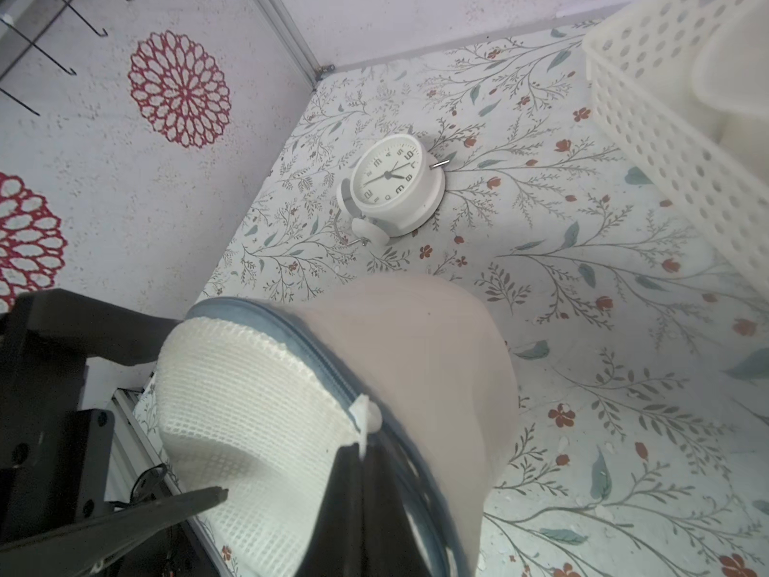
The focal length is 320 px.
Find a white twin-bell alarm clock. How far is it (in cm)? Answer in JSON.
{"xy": [391, 193], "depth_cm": 38.5}
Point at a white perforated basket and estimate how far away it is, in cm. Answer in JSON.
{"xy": [641, 49], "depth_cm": 29.2}
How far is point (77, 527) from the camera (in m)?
0.13
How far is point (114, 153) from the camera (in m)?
0.52
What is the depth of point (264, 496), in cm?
15.1
